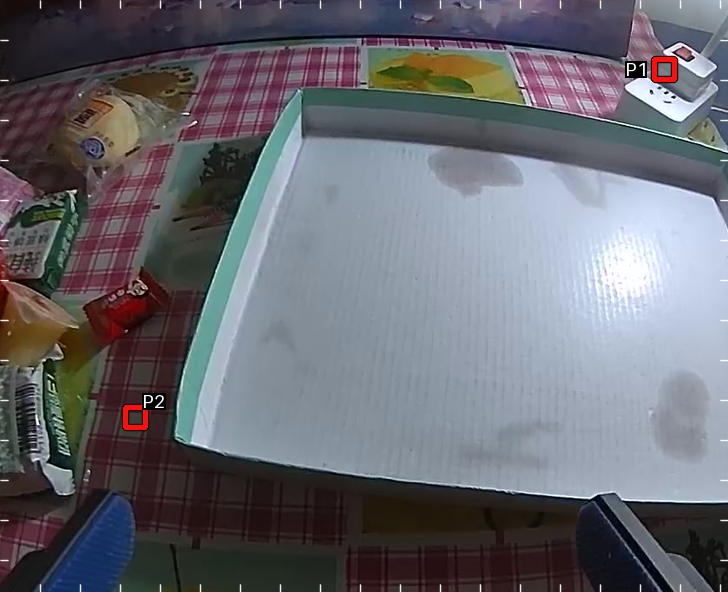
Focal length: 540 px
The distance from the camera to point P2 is 22.7 cm.
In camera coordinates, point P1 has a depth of 32.8 cm.
